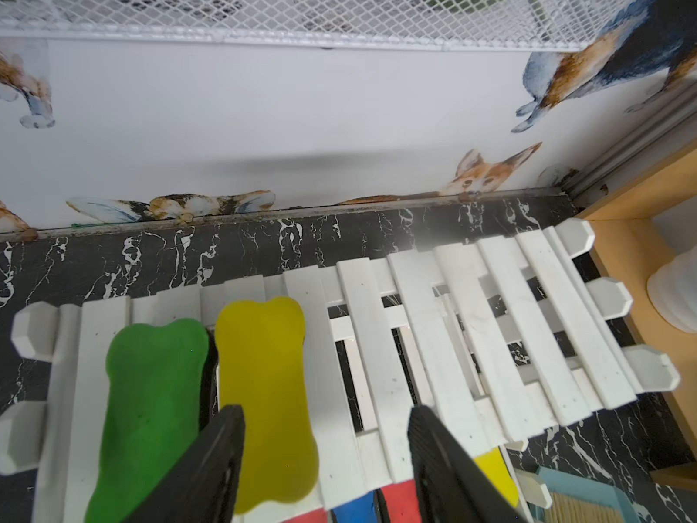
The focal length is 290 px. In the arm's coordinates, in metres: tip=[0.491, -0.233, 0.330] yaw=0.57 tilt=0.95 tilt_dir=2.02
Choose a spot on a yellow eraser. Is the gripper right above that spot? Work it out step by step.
Yellow eraser: pixel (266, 398)
Going straight down, the gripper lands at: (314, 419)
Error right in the image ~ -0.021 m
Error up in the image ~ 0.008 m
Image right, in the arm's axes = (cos(yaw), sin(yaw)) = (cos(0.57), sin(0.57)) = (0.842, 0.540)
Image up, in the arm's axes = (-sin(yaw), cos(yaw)) = (-0.540, 0.842)
Move = error right * image right + error up * image up = -0.021 * (0.842, 0.540) + 0.008 * (-0.540, 0.842) = (-0.022, -0.005) m
Goal = tip + move = (0.491, -0.233) + (-0.022, -0.005) = (0.469, -0.238) m
Length of the move = sqrt((-0.022)**2 + (-0.005)**2) = 0.023 m
Lined up (within 0.02 m)? 0.023 >= 0.02, so no
